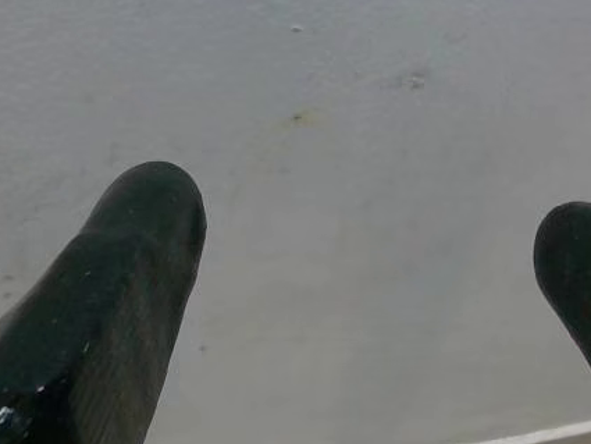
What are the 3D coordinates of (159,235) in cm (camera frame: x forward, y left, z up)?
(8.1, 1.9, -0.2)

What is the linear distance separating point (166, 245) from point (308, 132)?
283 mm

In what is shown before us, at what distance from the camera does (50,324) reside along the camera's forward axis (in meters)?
0.064

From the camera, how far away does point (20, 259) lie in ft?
1.266

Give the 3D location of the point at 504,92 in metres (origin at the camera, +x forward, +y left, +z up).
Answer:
(0.367, -0.140, 0.087)

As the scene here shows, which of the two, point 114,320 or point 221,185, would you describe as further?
point 221,185

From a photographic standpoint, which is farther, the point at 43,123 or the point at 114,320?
the point at 43,123

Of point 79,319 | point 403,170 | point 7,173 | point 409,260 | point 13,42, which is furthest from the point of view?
point 409,260

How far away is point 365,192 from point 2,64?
236 millimetres

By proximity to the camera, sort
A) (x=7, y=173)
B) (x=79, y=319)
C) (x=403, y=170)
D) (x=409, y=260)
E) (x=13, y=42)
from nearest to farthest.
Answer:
(x=79, y=319)
(x=13, y=42)
(x=7, y=173)
(x=403, y=170)
(x=409, y=260)

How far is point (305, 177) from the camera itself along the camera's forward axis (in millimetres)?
384

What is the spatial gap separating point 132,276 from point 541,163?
0.410 metres

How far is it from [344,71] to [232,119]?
7.3 centimetres

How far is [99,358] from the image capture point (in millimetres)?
64

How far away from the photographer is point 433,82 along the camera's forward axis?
13.79 inches

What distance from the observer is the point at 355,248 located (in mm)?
445

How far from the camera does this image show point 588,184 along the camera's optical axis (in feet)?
1.474

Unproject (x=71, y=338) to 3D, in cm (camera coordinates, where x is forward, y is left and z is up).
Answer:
(6.3, 2.4, -1.2)

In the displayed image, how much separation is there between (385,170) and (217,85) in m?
0.136

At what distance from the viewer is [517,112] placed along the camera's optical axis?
38.1cm

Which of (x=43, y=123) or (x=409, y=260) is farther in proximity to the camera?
(x=409, y=260)

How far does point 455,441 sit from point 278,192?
23.52 inches

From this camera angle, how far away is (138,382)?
0.076m
